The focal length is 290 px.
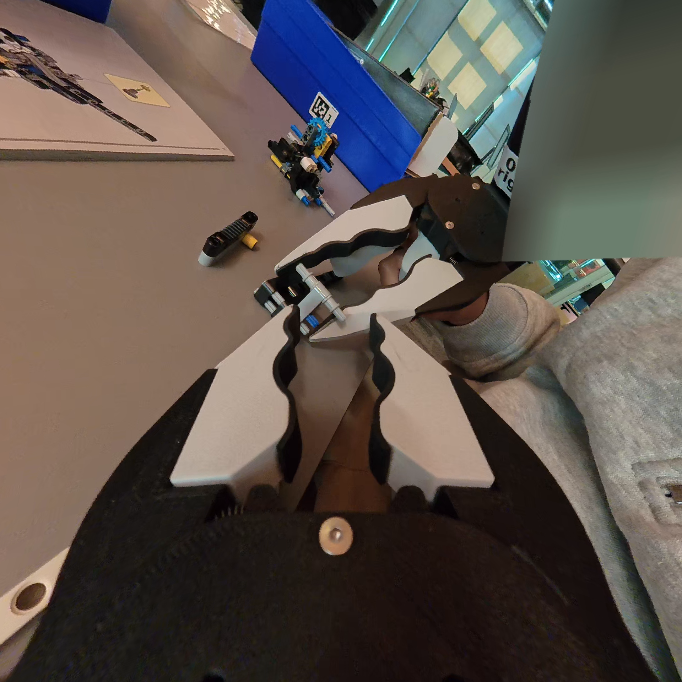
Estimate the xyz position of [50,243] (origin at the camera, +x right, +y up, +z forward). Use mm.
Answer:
(-118, 40, 116)

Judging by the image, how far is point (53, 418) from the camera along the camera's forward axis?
0.295ft

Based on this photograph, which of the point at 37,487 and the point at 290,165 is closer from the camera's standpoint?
the point at 37,487

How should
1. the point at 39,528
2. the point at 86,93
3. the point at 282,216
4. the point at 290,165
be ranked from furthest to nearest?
the point at 290,165, the point at 282,216, the point at 86,93, the point at 39,528

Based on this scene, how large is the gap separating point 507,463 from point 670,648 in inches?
4.30

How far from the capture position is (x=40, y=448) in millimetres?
85

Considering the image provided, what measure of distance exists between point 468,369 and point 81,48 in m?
0.400

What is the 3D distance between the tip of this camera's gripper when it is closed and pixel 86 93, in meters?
0.201

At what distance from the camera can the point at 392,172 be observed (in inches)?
17.18

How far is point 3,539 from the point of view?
2.85 inches

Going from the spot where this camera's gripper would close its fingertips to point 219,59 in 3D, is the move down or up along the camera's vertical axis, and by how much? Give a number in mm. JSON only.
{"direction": "up", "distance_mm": 328}

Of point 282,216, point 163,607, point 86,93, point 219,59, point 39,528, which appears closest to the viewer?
point 163,607

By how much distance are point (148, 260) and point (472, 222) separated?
19.3cm

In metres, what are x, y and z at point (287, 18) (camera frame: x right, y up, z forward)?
(-0.071, 0.431, 0.382)

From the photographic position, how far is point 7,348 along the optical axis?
91 mm

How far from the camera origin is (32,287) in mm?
104

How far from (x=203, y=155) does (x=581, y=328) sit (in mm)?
294

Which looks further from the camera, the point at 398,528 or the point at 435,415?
the point at 435,415

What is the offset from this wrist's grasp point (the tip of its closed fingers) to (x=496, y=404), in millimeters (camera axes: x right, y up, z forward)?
(110, -60, 50)

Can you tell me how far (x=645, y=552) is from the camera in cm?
11.2

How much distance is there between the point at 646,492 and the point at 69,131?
0.316m

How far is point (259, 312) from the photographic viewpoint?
17.0 centimetres

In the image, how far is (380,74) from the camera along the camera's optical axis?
41.9 cm

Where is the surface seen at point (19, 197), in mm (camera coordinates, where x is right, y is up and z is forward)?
(-132, 59, 118)

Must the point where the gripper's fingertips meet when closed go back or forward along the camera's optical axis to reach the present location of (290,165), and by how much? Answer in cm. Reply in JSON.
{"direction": "forward", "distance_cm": 13.1}

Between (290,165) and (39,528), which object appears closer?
(39,528)

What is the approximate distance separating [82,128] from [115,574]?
0.211m
